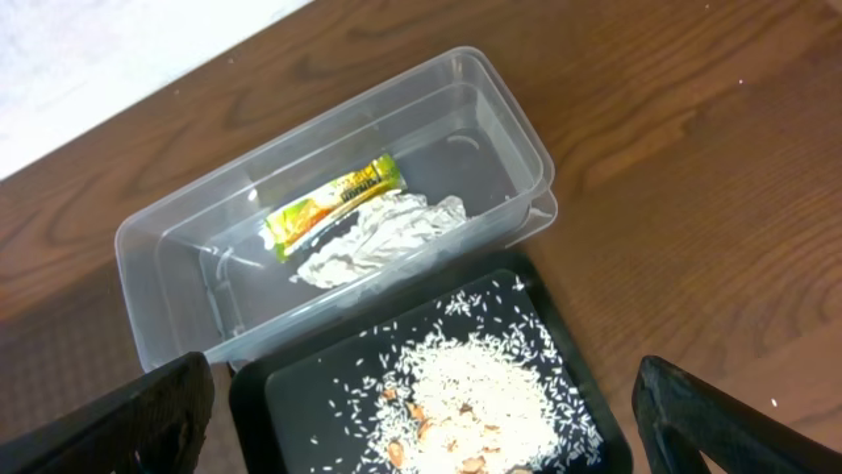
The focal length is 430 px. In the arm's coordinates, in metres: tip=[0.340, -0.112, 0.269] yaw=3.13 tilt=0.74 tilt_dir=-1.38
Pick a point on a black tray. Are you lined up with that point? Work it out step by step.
Black tray: pixel (263, 395)
Spot straight below the gripper: (479, 370)
Offset right in the image ≈ -0.190 m
Offset up in the image ≈ -0.022 m
Image right, in the arm's axes = (cos(yaw), sin(yaw)) = (cos(3.13), sin(3.13)) = (-1.000, 0.012)
Image up, in the arm's axes = (-sin(yaw), cos(yaw)) = (-0.012, -1.000)
Move = offset right × image right + offset up × image up = -0.190 × (-1.000, 0.012) + (-0.022) × (-0.012, -1.000) = (0.190, 0.020) m
New position = tip + move = (0.340, -0.112) + (0.190, 0.020) = (0.530, -0.092) m
Distance to move = √(0.190² + 0.020²) = 0.191 m
Lined up (within 0.02 m)? 0.191 ≥ 0.02, so no
